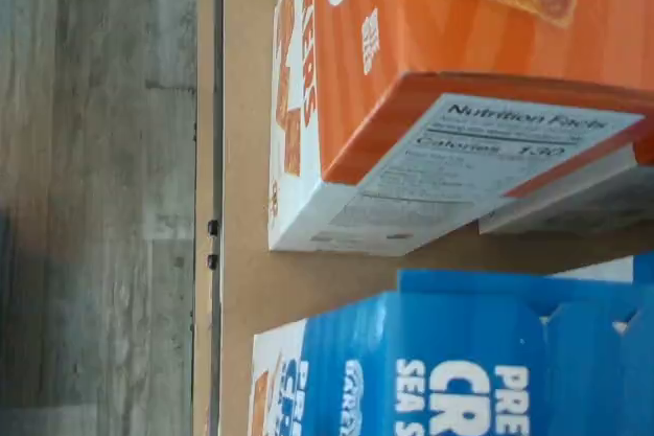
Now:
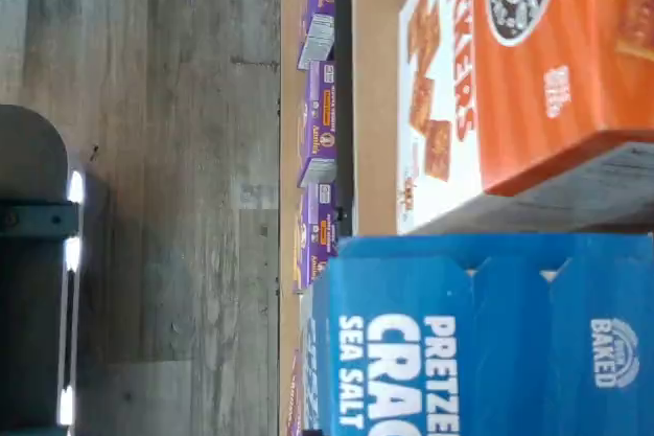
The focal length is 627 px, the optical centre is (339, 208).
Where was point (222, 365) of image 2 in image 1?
[131, 409]
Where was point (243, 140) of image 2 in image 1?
[158, 167]
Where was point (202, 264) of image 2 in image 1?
[110, 299]
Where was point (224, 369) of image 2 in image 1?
[133, 413]
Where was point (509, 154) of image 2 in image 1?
[338, 129]
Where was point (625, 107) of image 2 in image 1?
[431, 45]
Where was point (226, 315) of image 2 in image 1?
[136, 354]
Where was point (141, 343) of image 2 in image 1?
[40, 387]
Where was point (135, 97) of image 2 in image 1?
[39, 122]
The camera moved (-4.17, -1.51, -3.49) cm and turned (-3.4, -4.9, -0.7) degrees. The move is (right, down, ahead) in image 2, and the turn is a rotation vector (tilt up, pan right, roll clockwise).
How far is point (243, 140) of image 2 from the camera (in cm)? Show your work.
Same point in image 1: (158, 167)
Lens distortion: small
Without the rotation = (158, 167) rotated by (3.4, 4.9, 0.7) degrees = (215, 129)
Parallax in x = 215 - 243 = -28 px
Pixels from centre = 215 - 339 = -124 px
Depth = (focal length · move right - pixels from centre · move ahead) / parallax = (627 · (-4.17) - (-124) · (-3.49)) / (-28) = (-2614.59 - 432.76) / (-28) = -3047.35 / (-28) = 108.8 cm
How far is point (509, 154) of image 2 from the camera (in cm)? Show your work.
Same point in image 1: (338, 129)
Lens distortion: small
Without the rotation = (338, 129) rotated by (3.4, 4.9, 0.7) degrees = (393, 91)
Parallax in x = 393 - 509 = -116 px
Pixels from centre = 393 - 339 = 54 px
Depth = (focal length · move right - pixels from centre · move ahead) / parallax = (627 · (-4.17) - 54 · (-3.49)) / (-116) = (-2614.59 - (-188.46)) / (-116) = -2426.13 / (-116) = 20.9 cm
